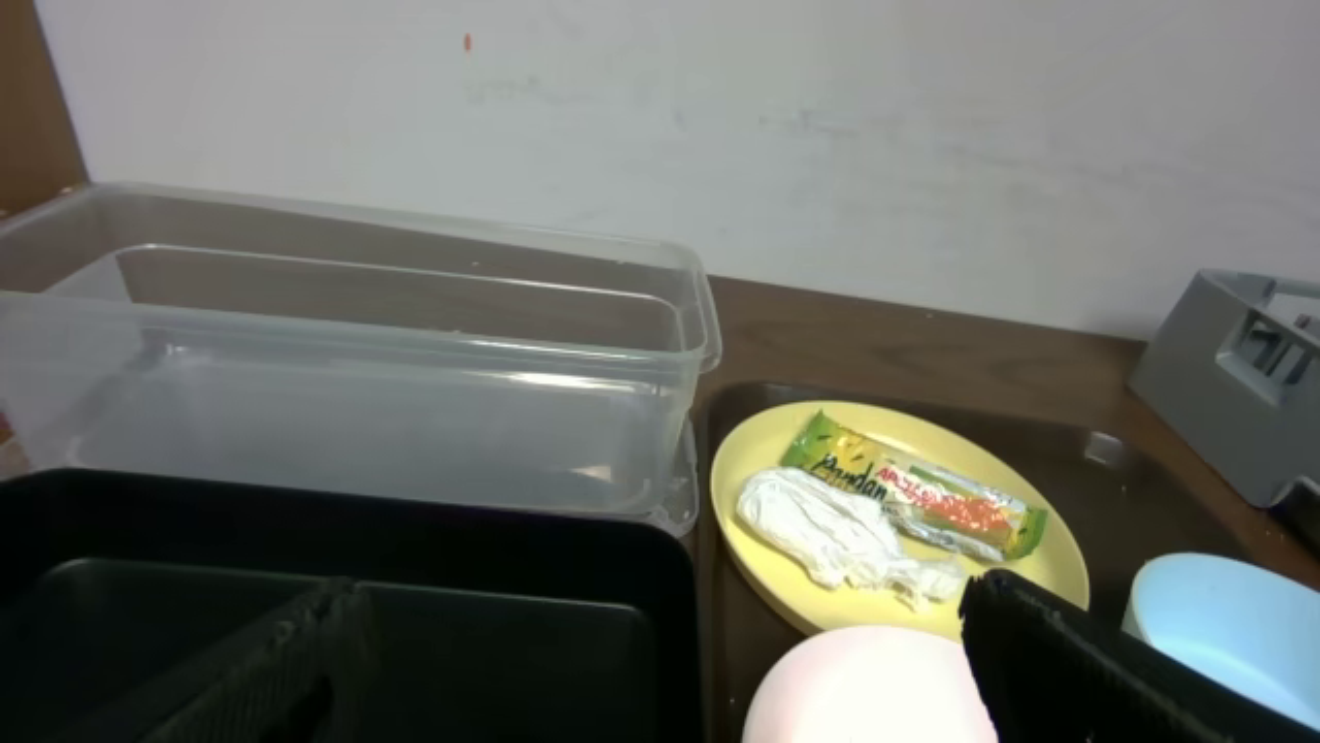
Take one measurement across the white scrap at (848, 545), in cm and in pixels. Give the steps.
Actual size ~ 4.6 cm
Opposite edges: (830, 588), (868, 499)
Size in pixels = sqrt((868 - 830)**2 + (588 - 499)**2) = 97 px
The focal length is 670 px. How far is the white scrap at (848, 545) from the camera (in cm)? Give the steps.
Depth = focal length * actual size / size in pixels = 670 * 4.6 / 97 = 31.8 cm
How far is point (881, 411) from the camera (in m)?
0.405
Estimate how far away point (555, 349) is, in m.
0.268
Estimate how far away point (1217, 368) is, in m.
0.458
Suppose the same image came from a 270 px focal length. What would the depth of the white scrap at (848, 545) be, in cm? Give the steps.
Depth = focal length * actual size / size in pixels = 270 * 4.6 / 97 = 12.8 cm
